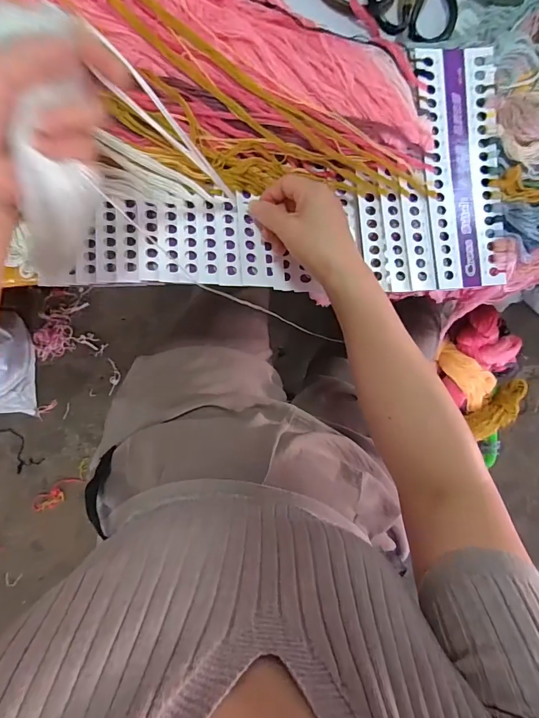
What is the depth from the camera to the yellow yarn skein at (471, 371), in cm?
90.1
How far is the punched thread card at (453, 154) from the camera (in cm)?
40.4
